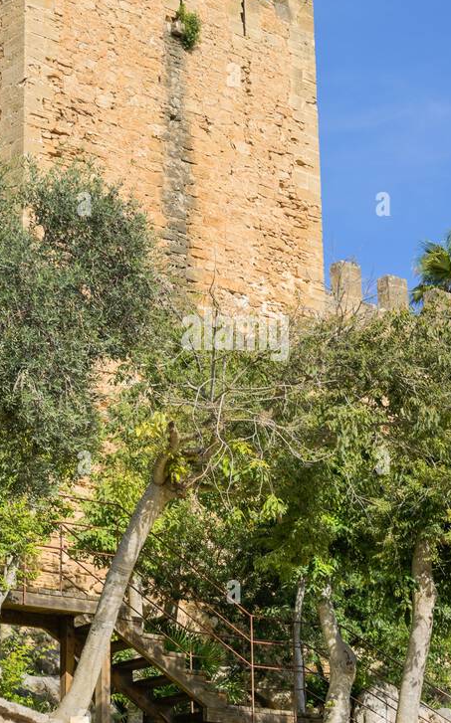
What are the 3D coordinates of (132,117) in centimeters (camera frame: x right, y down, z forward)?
(-131, -345, 2275)

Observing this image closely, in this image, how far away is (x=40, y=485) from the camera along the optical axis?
13615 mm

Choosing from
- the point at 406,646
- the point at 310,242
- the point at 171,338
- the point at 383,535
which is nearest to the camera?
the point at 171,338

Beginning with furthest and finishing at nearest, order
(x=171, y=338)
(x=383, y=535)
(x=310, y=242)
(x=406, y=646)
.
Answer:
1. (x=310, y=242)
2. (x=406, y=646)
3. (x=383, y=535)
4. (x=171, y=338)

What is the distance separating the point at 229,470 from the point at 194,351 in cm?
118

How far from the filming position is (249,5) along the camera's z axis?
25255mm

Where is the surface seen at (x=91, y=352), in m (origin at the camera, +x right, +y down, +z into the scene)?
(-1.15, -0.08, 13.74)

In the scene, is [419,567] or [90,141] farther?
[90,141]

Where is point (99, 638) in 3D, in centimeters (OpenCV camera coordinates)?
(-110, 242, 1396)

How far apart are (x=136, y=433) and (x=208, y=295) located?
5.80 m

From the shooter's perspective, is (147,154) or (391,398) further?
(147,154)

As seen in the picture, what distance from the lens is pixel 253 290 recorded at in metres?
23.9

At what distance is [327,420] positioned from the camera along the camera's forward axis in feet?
53.8

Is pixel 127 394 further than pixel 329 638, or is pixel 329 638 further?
pixel 329 638

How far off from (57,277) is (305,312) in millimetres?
9479

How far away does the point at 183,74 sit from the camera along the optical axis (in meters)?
23.8

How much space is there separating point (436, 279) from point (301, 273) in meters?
5.28

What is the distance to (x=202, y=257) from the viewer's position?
23.2 meters

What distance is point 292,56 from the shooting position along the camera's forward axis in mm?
25821

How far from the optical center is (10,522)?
1809cm

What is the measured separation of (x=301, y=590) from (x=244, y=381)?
493 centimetres

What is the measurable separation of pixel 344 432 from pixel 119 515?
4217 mm

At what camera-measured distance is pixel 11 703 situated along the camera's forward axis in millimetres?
8259
